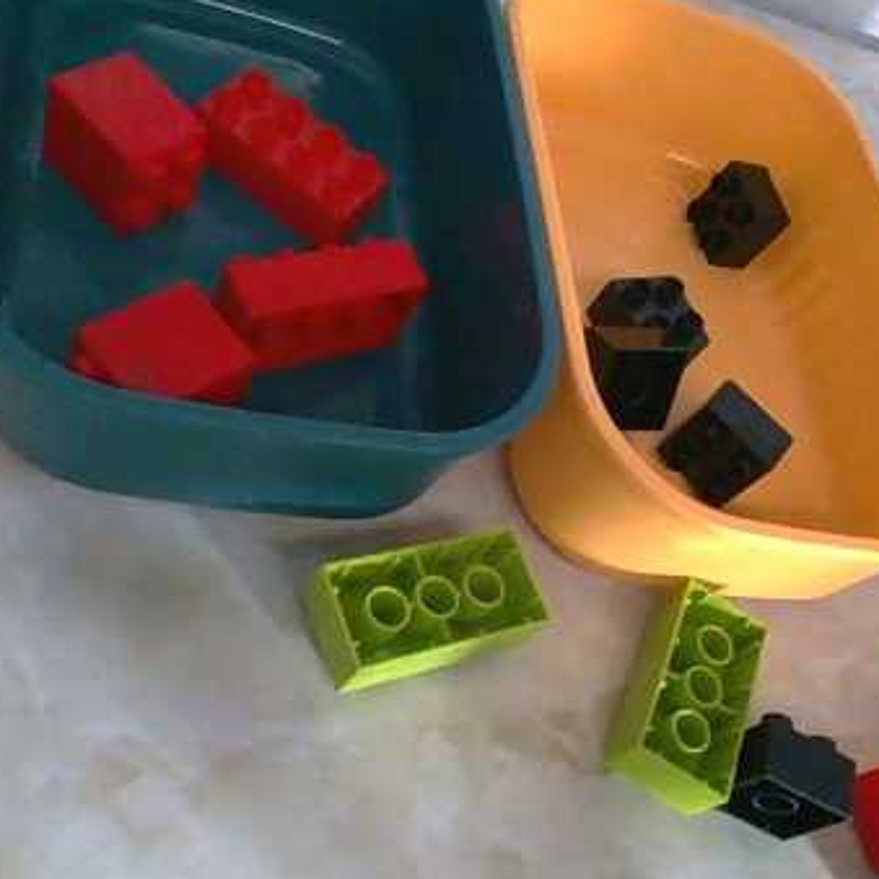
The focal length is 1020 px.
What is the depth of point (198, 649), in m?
0.277
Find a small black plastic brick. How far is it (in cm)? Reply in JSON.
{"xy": [794, 779], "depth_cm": 29.1}
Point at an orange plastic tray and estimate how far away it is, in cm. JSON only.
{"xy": [652, 92], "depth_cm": 43.1}
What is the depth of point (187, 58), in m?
0.377
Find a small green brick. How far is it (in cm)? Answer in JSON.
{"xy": [408, 610], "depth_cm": 28.3}
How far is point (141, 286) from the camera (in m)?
0.322
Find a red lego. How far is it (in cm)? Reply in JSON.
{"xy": [294, 162], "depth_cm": 34.3}
